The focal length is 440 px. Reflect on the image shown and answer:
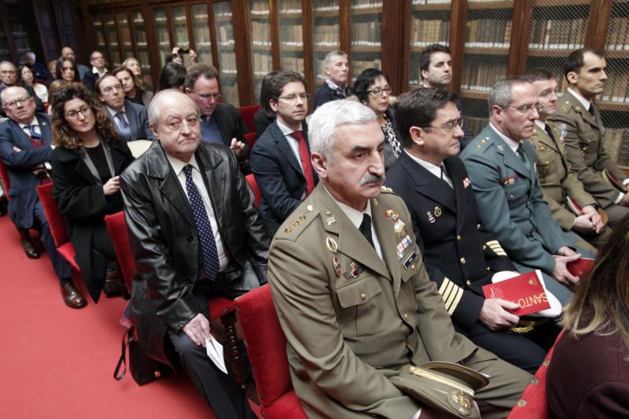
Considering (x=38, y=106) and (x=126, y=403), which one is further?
(x=38, y=106)

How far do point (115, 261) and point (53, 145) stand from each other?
825 mm

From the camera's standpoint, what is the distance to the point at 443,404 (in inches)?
49.1

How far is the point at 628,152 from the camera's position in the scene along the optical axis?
390 cm

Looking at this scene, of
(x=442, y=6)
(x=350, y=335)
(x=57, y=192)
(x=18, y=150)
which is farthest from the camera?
(x=442, y=6)

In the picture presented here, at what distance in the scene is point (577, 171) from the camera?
3098 millimetres

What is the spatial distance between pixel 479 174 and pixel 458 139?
330 mm

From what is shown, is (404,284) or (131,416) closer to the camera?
(404,284)

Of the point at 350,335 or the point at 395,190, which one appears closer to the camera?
the point at 350,335

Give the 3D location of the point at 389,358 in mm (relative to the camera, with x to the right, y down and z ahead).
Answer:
(258, 511, 1500)

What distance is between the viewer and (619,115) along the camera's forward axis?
3.89m

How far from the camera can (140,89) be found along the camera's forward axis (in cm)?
490

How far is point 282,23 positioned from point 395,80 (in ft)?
6.77

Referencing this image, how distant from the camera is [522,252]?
2.29 meters

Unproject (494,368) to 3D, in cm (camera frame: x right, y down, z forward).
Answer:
(66, 58, 159)

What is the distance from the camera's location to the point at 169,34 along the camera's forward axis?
767cm

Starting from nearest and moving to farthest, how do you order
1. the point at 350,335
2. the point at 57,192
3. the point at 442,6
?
the point at 350,335
the point at 57,192
the point at 442,6

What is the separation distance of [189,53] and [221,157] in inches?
209

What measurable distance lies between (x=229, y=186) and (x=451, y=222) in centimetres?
108

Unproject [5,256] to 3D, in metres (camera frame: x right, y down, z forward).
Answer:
(-2.76, 0.42, 3.90)

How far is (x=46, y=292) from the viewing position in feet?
10.8

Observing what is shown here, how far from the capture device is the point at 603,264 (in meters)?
1.05

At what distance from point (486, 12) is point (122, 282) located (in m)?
3.97
